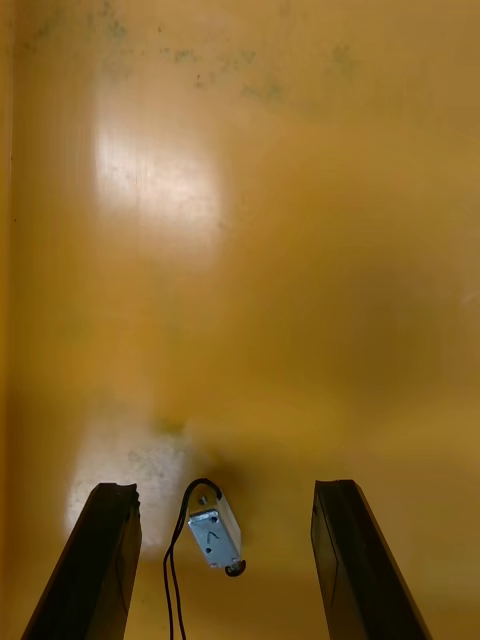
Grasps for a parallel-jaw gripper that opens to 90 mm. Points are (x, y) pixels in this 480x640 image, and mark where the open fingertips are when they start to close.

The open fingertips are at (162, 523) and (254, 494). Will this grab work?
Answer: Yes

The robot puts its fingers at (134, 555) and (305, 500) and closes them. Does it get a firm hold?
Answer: Yes

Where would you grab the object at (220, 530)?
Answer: [[164, 540], [267, 506]]

